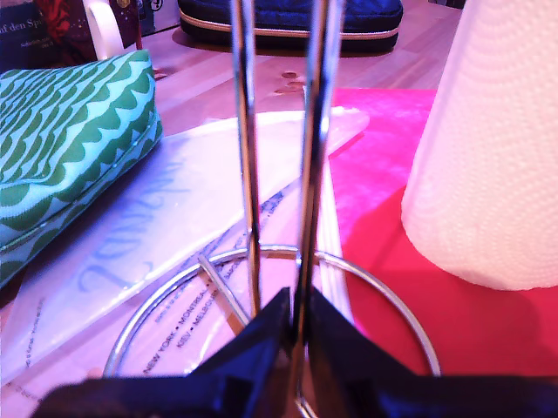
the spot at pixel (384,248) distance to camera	21.5 cm
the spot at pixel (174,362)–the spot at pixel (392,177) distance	17.4 cm
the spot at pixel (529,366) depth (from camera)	16.9 cm
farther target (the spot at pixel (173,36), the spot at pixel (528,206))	the spot at pixel (173,36)
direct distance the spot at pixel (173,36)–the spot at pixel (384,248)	35.9 cm
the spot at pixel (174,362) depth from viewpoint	16.5 cm
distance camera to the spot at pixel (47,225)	18.5 cm
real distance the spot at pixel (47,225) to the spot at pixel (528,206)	21.3 cm
